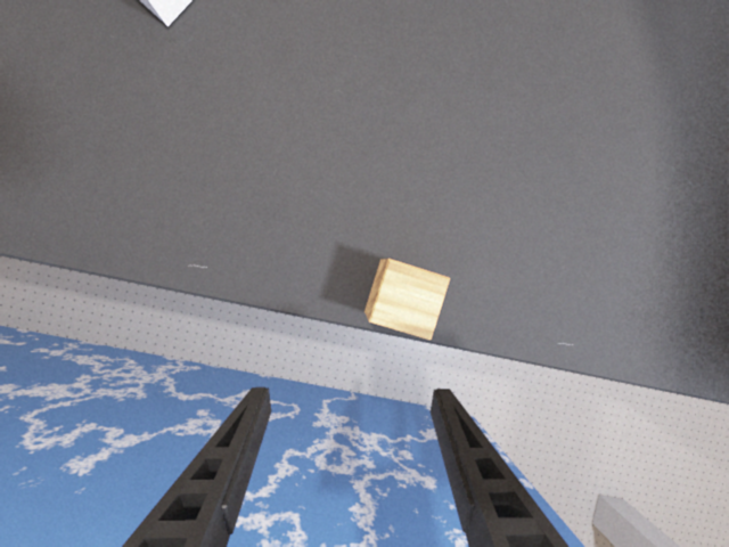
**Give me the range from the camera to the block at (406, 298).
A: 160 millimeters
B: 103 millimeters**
A: 160 millimeters

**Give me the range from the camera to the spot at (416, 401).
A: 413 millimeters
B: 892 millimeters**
B: 892 millimeters

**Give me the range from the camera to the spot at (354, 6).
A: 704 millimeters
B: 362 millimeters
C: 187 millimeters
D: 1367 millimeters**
C: 187 millimeters

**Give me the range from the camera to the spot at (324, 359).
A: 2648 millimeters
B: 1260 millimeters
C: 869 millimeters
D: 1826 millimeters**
C: 869 millimeters

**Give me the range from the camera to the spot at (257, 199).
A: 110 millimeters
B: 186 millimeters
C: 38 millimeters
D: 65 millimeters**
B: 186 millimeters

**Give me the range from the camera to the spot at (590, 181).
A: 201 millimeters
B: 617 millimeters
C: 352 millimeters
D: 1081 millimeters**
A: 201 millimeters

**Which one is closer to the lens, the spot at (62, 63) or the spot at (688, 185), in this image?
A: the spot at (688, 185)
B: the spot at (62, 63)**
B: the spot at (62, 63)

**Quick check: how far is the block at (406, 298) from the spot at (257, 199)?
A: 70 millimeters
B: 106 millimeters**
B: 106 millimeters

